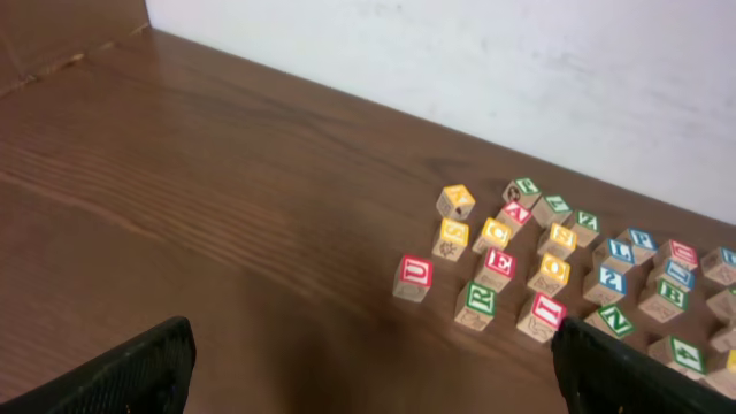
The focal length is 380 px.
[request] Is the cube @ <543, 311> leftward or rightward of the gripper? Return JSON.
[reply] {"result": "right"}
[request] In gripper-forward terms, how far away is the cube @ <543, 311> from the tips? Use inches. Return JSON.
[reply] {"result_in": 8.0}
